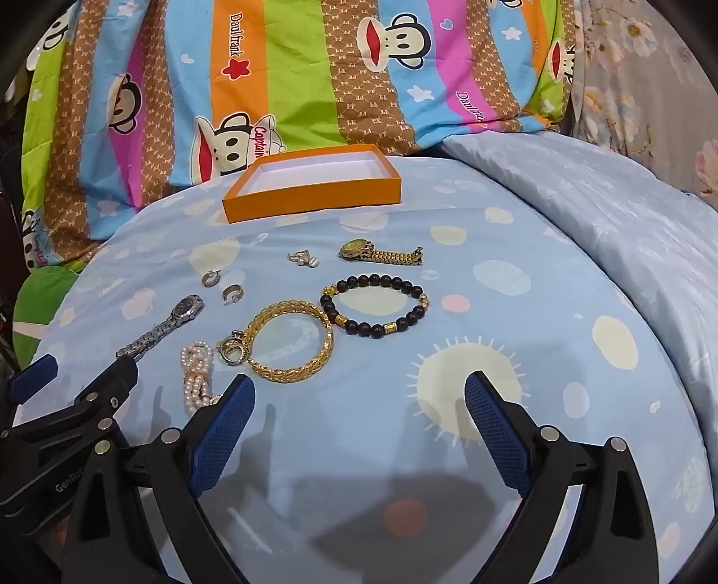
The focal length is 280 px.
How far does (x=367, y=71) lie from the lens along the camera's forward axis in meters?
0.49

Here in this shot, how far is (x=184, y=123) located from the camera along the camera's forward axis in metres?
0.44

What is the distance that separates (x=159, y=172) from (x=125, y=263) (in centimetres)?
36.5

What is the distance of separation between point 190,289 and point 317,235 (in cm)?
12.8

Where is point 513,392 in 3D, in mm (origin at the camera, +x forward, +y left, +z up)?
(133, -85, -50)

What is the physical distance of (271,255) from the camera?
9.30 inches

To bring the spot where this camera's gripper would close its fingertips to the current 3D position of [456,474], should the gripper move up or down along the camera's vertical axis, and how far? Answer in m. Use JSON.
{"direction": "down", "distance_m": 0.044}

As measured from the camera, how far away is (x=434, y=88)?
0.52m

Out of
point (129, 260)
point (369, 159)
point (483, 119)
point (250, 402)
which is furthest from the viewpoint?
point (483, 119)

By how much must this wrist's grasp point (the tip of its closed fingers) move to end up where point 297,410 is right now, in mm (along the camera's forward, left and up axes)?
(6, 34, -20)

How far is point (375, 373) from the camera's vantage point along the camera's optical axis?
150mm

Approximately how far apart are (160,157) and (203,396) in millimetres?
652

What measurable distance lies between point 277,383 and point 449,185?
0.34 metres

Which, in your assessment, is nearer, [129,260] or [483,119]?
[129,260]

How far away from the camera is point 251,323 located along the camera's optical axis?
0.17m

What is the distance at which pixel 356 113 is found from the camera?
19.88 inches

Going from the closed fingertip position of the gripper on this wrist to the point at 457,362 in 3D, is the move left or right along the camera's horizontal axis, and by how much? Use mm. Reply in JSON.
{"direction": "right", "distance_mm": 54}

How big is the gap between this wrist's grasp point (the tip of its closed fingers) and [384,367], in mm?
26

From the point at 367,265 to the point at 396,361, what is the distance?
3.61 inches

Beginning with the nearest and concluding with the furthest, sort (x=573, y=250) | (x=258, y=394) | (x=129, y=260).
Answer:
(x=258, y=394) < (x=573, y=250) < (x=129, y=260)

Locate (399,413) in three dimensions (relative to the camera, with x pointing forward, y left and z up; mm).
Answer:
(133, -19, -56)

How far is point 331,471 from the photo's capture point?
0.11m

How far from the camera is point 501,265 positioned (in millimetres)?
215

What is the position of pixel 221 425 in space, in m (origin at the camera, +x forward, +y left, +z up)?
(0.076, 0.045, -0.040)

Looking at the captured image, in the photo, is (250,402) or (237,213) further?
(237,213)

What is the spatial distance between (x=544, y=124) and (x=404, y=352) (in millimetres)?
952
